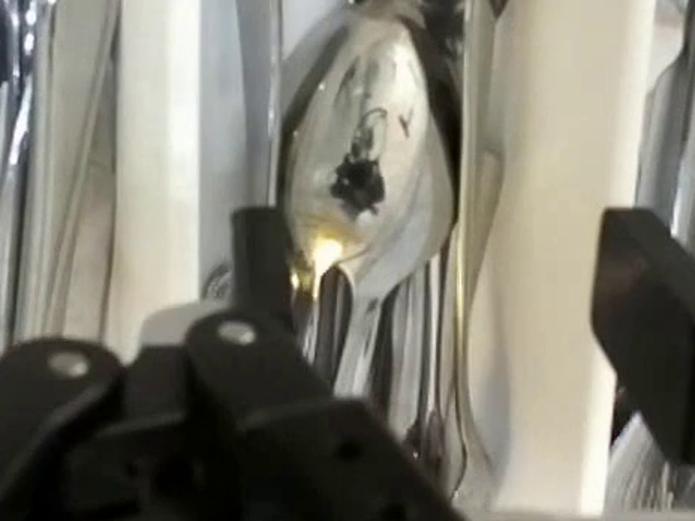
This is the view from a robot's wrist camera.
In this image, the depth of the point at x=493, y=259 is roughly 0.273 m.
Comparing the point at x=99, y=361 and the point at x=492, y=90, the more distant object is the point at x=492, y=90.
The depth of the point at x=369, y=291 is 0.254 m.
The point at x=493, y=259 and the point at x=369, y=291 are 0.037 m apart.
